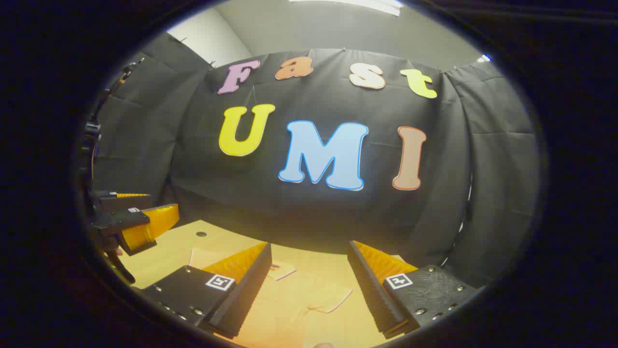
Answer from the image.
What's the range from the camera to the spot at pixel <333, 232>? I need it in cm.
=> 62.5
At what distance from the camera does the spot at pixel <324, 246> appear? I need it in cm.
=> 63.8
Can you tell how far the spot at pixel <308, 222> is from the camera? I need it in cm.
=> 63.1
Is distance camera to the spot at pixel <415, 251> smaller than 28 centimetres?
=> nope
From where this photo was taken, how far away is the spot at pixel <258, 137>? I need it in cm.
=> 64.8
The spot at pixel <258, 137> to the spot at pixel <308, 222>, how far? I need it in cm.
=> 47.3
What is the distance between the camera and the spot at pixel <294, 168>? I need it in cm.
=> 62.8
